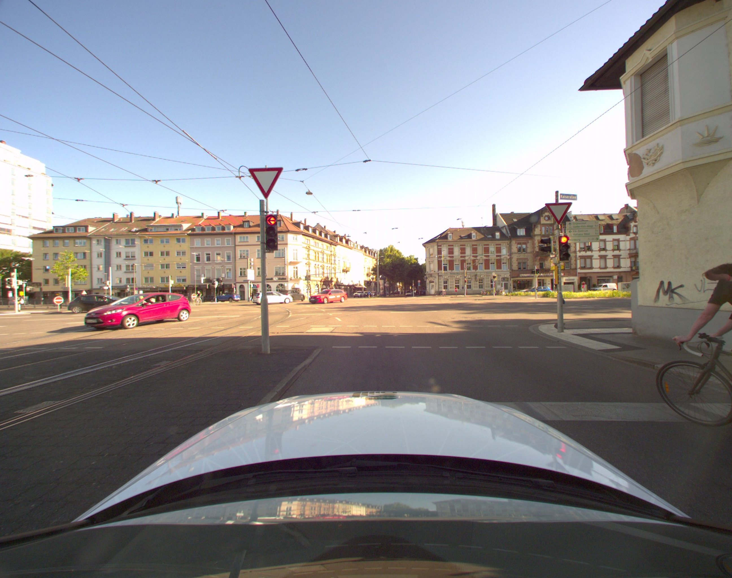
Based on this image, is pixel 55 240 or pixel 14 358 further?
pixel 55 240

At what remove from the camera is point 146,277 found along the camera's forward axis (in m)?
58.5

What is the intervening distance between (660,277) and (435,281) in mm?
51326

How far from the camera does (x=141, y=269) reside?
58509mm

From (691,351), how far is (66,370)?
943cm

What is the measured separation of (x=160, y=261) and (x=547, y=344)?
71698mm

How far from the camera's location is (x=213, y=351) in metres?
6.61

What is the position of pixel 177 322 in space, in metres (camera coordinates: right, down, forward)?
(-9.40, 1.67, 13.29)

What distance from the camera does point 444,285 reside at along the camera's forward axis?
190ft

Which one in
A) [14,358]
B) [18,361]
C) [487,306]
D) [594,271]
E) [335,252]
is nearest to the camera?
[18,361]

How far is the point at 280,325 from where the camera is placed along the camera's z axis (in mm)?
10974

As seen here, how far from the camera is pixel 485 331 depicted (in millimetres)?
9275

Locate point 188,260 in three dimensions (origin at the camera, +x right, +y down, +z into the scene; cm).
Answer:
(-3906, -569, 5846)

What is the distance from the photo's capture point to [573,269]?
5702 cm

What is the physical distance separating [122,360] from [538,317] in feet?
50.1

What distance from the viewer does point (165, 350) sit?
6811 mm

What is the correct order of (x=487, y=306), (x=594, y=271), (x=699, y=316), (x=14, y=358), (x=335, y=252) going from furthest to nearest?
(x=335, y=252) > (x=594, y=271) > (x=487, y=306) > (x=14, y=358) > (x=699, y=316)

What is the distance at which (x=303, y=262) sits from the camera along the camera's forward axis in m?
60.4

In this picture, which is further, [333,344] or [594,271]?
[594,271]

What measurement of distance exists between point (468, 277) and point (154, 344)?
56.4 metres

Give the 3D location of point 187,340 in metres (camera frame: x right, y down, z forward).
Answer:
(-5.45, 1.55, 8.10)

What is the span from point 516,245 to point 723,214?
56.9m

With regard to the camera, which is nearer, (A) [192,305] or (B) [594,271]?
(A) [192,305]
